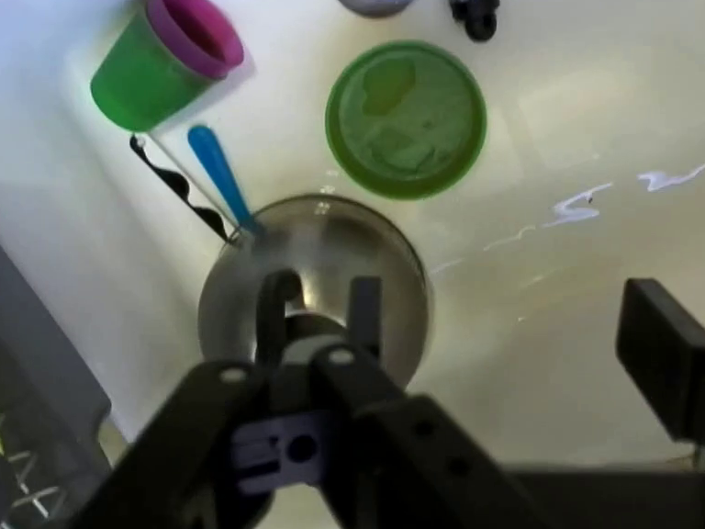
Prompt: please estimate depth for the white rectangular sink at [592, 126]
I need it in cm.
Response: 53.1

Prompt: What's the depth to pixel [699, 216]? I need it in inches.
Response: 21.8

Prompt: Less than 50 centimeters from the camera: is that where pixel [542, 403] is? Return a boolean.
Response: False

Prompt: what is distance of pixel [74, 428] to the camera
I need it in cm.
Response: 44.8

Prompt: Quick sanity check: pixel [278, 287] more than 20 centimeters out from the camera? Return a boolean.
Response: True

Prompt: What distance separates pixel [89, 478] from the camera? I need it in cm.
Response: 46.1

